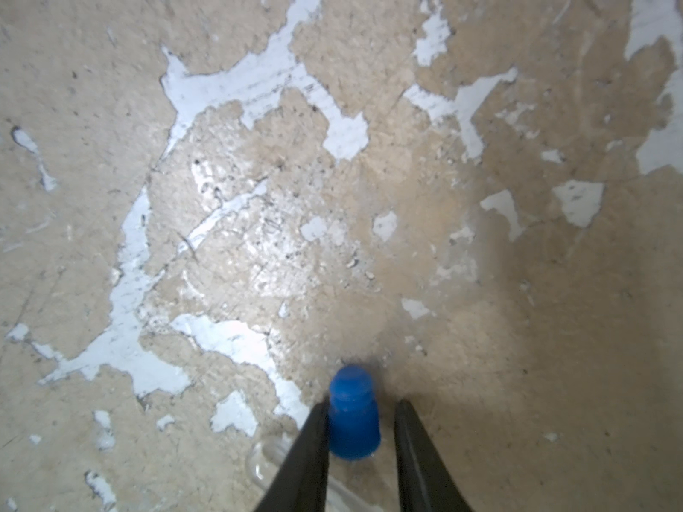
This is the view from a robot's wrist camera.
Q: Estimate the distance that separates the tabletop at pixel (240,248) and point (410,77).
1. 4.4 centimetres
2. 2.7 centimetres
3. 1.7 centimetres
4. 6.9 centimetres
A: 4. 6.9 centimetres
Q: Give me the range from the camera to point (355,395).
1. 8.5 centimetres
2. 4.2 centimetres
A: 1. 8.5 centimetres
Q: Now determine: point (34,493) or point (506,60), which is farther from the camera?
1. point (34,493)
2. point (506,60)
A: 1. point (34,493)
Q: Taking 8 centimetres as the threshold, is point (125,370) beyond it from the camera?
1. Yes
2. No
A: 1. Yes
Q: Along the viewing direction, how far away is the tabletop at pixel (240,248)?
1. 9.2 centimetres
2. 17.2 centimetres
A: 1. 9.2 centimetres
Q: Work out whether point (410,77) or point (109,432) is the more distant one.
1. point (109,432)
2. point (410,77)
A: 1. point (109,432)
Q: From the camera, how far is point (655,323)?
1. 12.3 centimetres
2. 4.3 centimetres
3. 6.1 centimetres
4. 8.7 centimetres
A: 4. 8.7 centimetres
